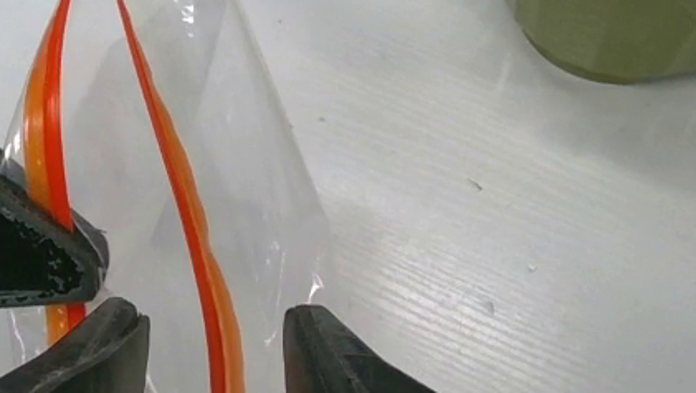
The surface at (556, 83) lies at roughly 39.1 centimeters from the camera.
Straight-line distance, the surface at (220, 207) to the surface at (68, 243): 22.4 centimeters.
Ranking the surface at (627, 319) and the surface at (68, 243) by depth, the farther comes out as the surface at (627, 319).
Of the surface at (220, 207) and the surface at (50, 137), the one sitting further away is the surface at (220, 207).
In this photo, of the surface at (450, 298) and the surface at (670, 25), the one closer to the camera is the surface at (670, 25).
